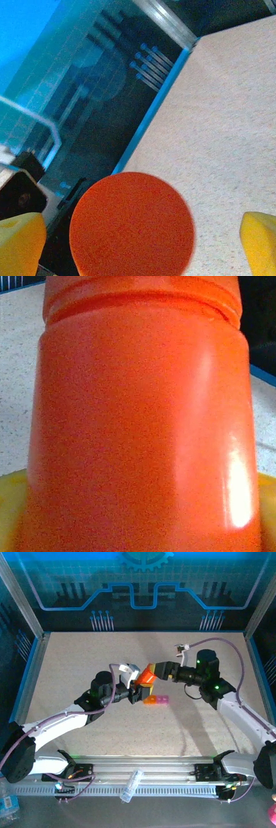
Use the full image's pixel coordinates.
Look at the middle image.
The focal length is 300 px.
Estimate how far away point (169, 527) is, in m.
0.047
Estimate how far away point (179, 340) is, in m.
0.052
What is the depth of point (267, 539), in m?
0.054
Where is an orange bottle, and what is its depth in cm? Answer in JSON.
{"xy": [142, 396], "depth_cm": 5.1}
